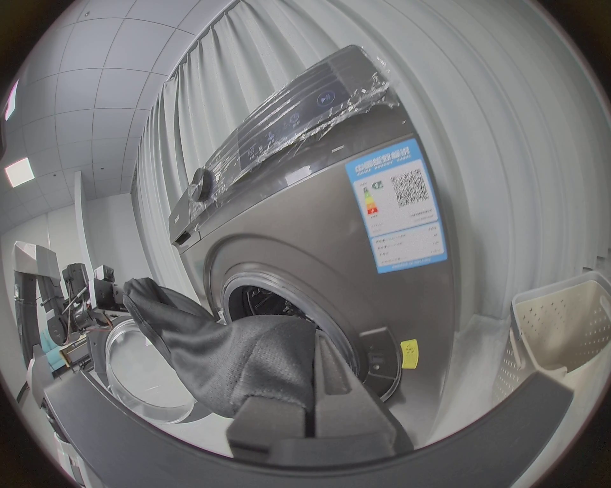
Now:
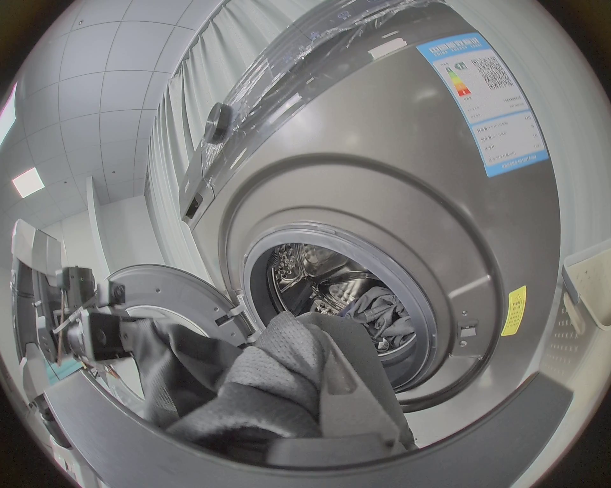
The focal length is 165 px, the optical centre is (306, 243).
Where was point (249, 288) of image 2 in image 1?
[227, 308]
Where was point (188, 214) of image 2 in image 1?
[178, 241]
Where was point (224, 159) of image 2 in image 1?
[208, 215]
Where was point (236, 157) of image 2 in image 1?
[216, 218]
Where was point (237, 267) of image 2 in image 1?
[218, 292]
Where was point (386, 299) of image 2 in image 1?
hidden
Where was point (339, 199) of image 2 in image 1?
[286, 266]
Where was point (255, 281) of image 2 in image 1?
[232, 304]
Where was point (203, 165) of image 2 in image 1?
[191, 211]
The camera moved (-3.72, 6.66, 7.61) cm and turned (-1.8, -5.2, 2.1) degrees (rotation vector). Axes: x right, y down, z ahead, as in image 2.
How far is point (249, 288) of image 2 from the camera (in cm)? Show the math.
Same point in image 1: (227, 308)
Lens distortion: too large to triangulate
Depth ~ 29.9 cm
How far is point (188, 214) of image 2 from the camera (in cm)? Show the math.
Same point in image 1: (178, 241)
Lens distortion: too large to triangulate
Depth ~ 34.5 cm
